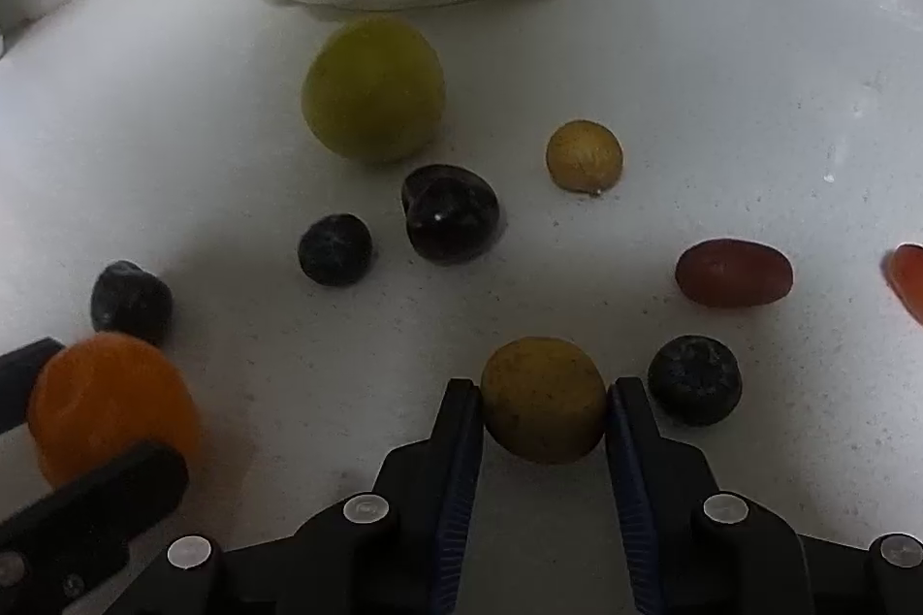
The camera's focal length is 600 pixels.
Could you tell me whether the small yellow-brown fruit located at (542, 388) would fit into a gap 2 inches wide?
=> Yes
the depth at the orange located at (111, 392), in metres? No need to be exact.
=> ~0.10 metres
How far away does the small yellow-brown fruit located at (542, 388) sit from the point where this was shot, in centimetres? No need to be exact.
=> ~10 centimetres
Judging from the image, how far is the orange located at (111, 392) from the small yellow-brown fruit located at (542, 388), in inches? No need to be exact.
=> ~3 inches
